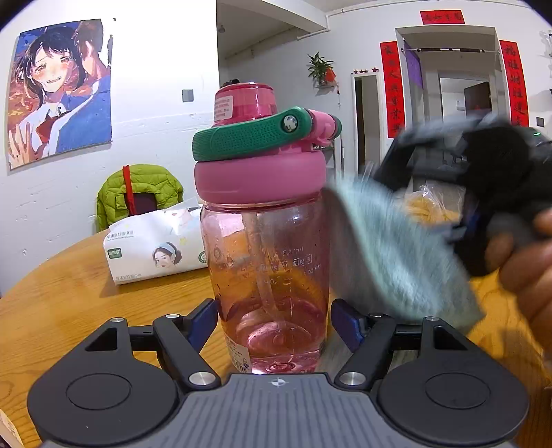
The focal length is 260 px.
the green puffer jacket @ (138, 193) depth estimate - 1248 mm
measured depth of the surface at (214, 165) - 94 mm
the surface at (115, 236) camera range - 295 mm
the pink screw lid @ (259, 179) vs the round wooden table @ (62, 289) nearer - the pink screw lid
camera-to-green carry handle @ (251, 136) distance - 87 mm
